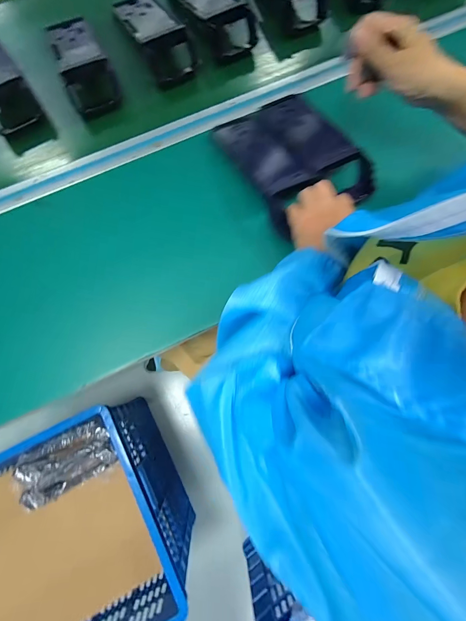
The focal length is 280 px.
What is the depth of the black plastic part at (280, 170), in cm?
42.5
